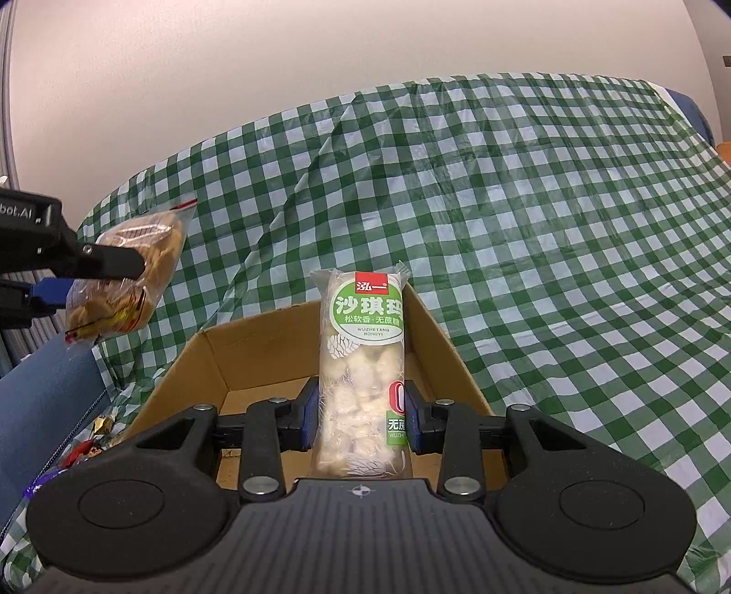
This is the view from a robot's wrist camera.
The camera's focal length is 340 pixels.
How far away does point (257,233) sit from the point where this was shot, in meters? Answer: I'd say 0.617 m.
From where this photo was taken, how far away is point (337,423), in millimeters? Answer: The camera is 121 mm from point (337,423).
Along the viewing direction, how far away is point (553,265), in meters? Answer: Looks like 0.513 m.
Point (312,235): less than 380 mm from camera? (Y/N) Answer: N
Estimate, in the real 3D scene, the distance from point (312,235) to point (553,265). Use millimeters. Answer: The distance is about 426 mm.
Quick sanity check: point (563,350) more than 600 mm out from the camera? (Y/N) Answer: N
